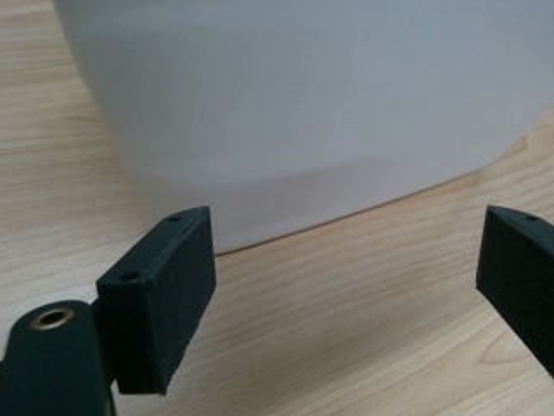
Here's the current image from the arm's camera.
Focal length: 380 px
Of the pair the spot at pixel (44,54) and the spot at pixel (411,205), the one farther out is the spot at pixel (44,54).
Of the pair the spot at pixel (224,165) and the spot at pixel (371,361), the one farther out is the spot at pixel (371,361).
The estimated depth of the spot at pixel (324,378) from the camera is 175 mm.
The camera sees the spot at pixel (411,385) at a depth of 177 mm.
